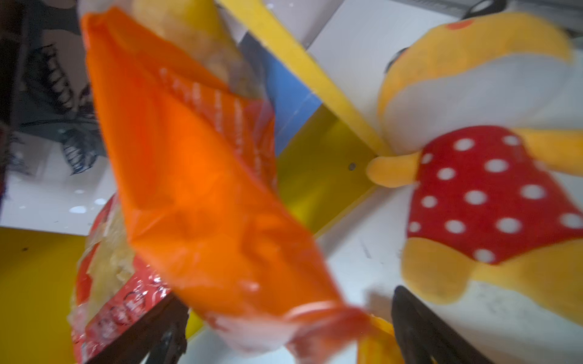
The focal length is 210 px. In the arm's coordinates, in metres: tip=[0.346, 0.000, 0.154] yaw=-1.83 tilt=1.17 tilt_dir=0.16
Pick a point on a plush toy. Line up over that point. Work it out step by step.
Plush toy: pixel (495, 228)
Going straight down, the gripper lands at: (398, 299)
Gap right in the image ~ 0.080 m
Gap up in the image ~ 0.030 m
Image right, in the arm's axes = (cos(yaw), sin(yaw)) = (cos(-1.83), sin(-1.83)) = (-0.256, -0.967)
Image up, in the arm's axes = (-sin(yaw), cos(yaw)) = (0.967, -0.256)
Move = gap right * image right + gap up * image up = 0.080 * (-0.256, -0.967) + 0.030 * (0.967, -0.256) = (0.009, -0.085) m
Target = tip + move = (0.346, 0.000) + (0.009, -0.085) = (0.355, -0.085) m
Length of the move = sqrt(0.009**2 + (-0.085)**2) = 0.085 m
Lined up to begin with (within 0.02 m)? 0.085 >= 0.02, so no
